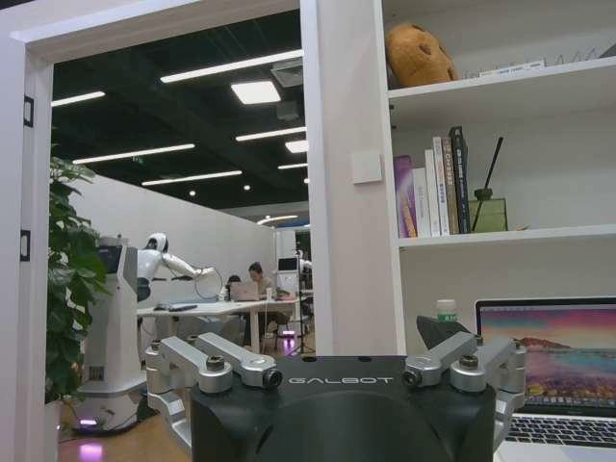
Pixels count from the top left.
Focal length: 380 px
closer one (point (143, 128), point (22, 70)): point (22, 70)
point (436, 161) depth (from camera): 0.9 metres
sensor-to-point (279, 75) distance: 5.0 metres
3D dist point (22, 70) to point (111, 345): 1.8 metres
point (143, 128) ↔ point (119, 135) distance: 0.6 metres
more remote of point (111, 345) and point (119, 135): point (119, 135)
